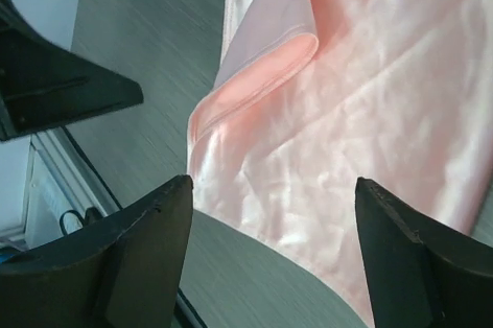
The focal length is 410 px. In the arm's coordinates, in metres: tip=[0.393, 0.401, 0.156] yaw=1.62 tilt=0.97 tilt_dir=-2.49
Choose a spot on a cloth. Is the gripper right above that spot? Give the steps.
Cloth: at (378, 42)
Going straight down, the gripper lands at: (416, 144)
Offset right in the picture: about -0.027 m
Offset up in the picture: about 0.064 m
Picture right, in the arm's axes = (cos(yaw), sin(yaw)) = (cos(1.62), sin(1.62)) = (-0.049, 0.999)
Picture up, in the arm's axes = (-sin(yaw), cos(yaw)) = (-0.999, -0.049)
Move = offset right * picture right + offset up * picture up = -0.027 * (-0.049, 0.999) + 0.064 * (-0.999, -0.049) = (-0.063, -0.030) m
Target = tip + move = (0.393, 0.401) + (-0.063, -0.030) = (0.330, 0.371) m
Distance to move = sqrt((-0.063)^2 + (-0.030)^2) = 0.070 m
Lined up (within 0.02 m)? 0.070 >= 0.02, so no
